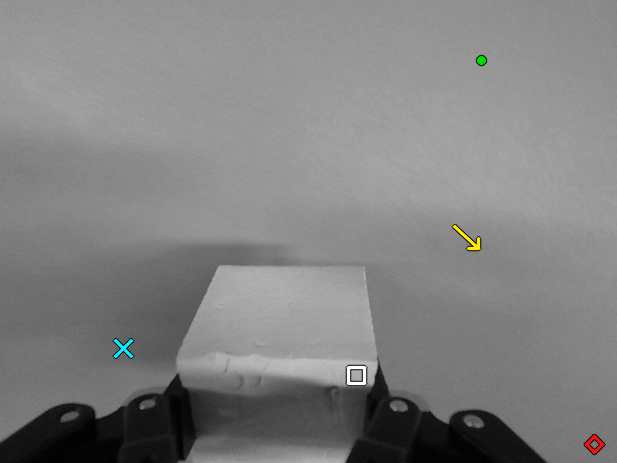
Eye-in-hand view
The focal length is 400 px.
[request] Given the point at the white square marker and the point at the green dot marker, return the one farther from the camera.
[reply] The point at the green dot marker.
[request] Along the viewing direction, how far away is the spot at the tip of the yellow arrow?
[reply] 25.1 centimeters.
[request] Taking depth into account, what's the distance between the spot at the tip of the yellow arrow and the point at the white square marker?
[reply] 16.4 centimeters.
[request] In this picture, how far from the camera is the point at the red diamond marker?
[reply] 29.0 centimeters.
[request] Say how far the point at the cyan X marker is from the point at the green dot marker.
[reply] 27.0 centimeters.
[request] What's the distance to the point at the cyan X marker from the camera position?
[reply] 23.1 centimeters.
